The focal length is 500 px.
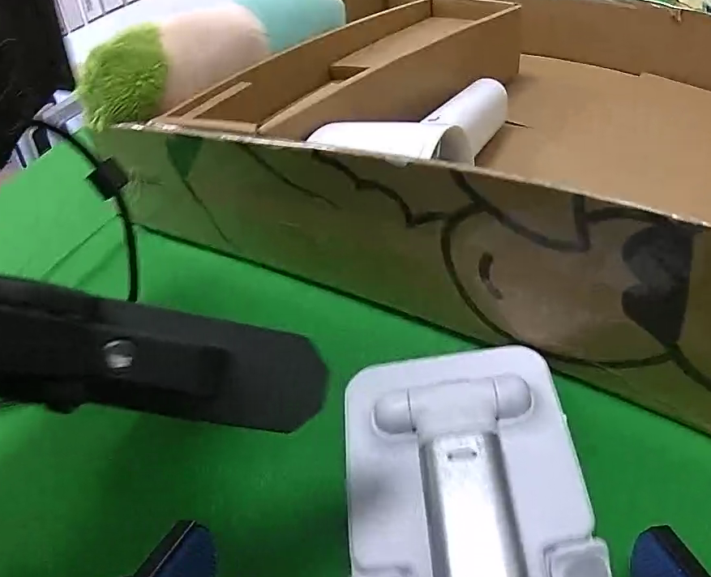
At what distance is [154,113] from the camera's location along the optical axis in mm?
241

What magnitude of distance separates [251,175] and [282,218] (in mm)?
22

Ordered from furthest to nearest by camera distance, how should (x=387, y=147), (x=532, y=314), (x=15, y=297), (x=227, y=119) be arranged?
(x=227, y=119) > (x=387, y=147) > (x=532, y=314) > (x=15, y=297)

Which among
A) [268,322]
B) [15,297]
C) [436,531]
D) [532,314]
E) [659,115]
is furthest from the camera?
[659,115]

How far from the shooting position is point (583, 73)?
380mm

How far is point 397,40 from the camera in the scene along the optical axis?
1.101 ft

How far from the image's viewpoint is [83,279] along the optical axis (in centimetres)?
28.1

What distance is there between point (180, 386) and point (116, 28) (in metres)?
2.686

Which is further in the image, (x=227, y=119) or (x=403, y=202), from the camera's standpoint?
(x=227, y=119)

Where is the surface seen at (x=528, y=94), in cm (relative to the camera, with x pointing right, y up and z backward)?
(12.5, 15.4, -34.9)

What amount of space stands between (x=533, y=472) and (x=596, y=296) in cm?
5.5

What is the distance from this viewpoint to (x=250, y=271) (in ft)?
0.800

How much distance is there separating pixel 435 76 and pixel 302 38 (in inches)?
3.59

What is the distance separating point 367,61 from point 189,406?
0.277m

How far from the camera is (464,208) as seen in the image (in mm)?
143

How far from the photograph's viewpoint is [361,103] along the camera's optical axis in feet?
0.731

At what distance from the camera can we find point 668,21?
1.067 feet

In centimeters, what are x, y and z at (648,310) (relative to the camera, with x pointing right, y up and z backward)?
(8.2, -0.4, -12.4)

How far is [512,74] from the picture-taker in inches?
14.20

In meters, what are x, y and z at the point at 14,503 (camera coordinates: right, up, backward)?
(-0.156, -0.084, -0.168)

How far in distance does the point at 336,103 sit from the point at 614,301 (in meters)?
0.142

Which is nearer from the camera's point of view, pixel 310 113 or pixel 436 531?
pixel 436 531

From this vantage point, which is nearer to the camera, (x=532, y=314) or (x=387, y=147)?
(x=532, y=314)
